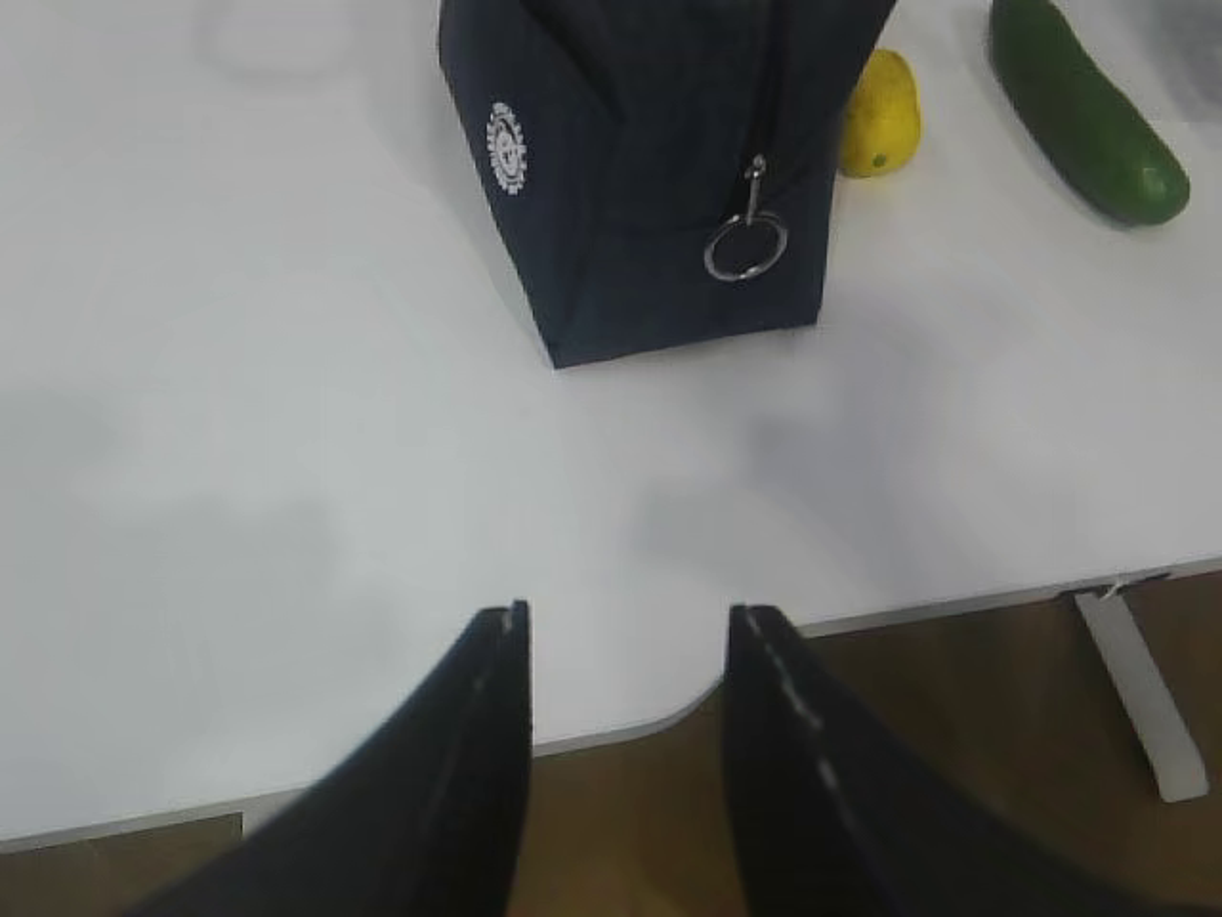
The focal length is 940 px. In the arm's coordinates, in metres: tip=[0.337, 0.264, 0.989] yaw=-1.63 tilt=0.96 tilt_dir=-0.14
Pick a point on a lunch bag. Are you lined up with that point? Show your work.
Lunch bag: at (650, 172)
Spot straight below the gripper: (544, 899)
Offset right in the picture ≈ 0.019 m
Offset up in the picture ≈ 0.193 m
Picture right, in the arm's axes = (cos(yaw), sin(yaw)) = (cos(-1.63), sin(-1.63)) = (-0.059, -0.998)
Picture up, in the arm's axes = (-sin(yaw), cos(yaw)) = (0.998, -0.059)
Move = offset right * picture right + offset up * picture up = 0.019 * (-0.059, -0.998) + 0.193 * (0.998, -0.059) = (0.191, -0.030) m
New position = tip + move = (0.337, 0.264) + (0.191, -0.030) = (0.528, 0.234) m
Distance to move = sqrt(0.191^2 + (-0.030)^2) = 0.193 m
Lined up (within 0.02 m)? 0.193 >= 0.02, so no
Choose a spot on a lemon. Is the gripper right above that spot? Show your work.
Lemon: at (881, 119)
Spot straight below the gripper: (544, 899)
Offset right in the picture ≈ 0.136 m
Offset up in the picture ≈ 0.318 m
Picture right, in the arm's axes = (cos(yaw), sin(yaw)) = (cos(-1.63), sin(-1.63)) = (-0.059, -0.998)
Picture up, in the arm's axes = (-sin(yaw), cos(yaw)) = (0.998, -0.059)
Move = offset right * picture right + offset up * picture up = 0.136 * (-0.059, -0.998) + 0.318 * (0.998, -0.059) = (0.309, -0.154) m
New position = tip + move = (0.337, 0.264) + (0.309, -0.154) = (0.646, 0.110) m
Distance to move = sqrt(0.309^2 + (-0.154)^2) = 0.345 m
Lined up (within 0.02 m)? 0.345 >= 0.02, so no
